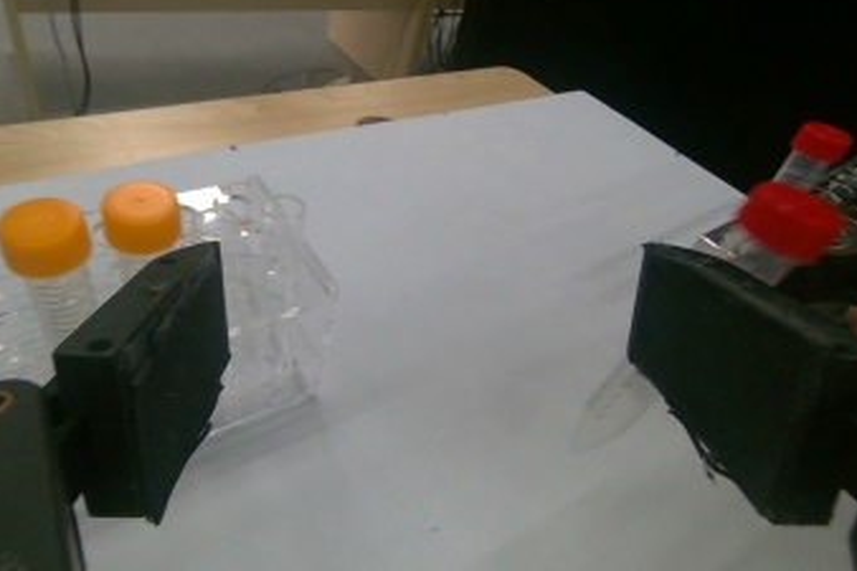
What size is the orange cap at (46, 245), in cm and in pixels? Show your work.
Physical span ≈ 2.0 cm
Opposite edges: (32, 202), (56, 274)
Apparent span = √((56 − 32)² + (274 − 202)²) = 76 px
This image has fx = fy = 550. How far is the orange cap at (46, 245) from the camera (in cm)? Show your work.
Distance from the camera = focal length × physical span / apparent span = 550 × 2.0 / 76 = 14.5 cm
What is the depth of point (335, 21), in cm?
225.0
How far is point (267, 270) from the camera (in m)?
0.213
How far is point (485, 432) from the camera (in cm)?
26.2
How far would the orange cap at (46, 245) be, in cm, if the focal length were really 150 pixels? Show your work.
Distance from the camera = focal length × physical span / apparent span = 150 × 2.0 / 76 = 3.9 cm
